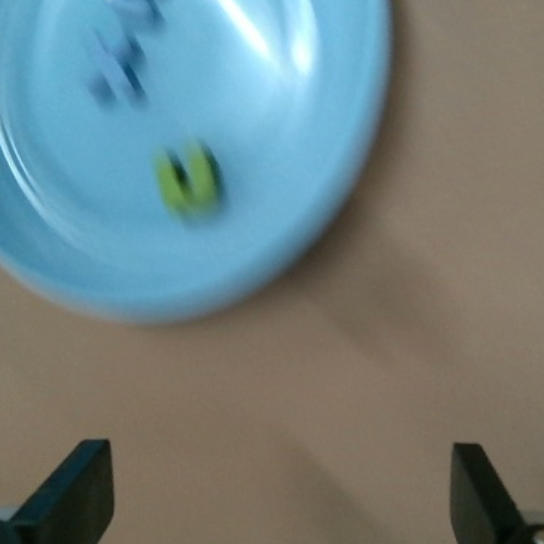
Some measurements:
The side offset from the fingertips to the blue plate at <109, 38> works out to 75 mm to the left.
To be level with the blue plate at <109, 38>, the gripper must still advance 84 mm.
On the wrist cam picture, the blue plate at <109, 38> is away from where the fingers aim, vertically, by 145 mm up.
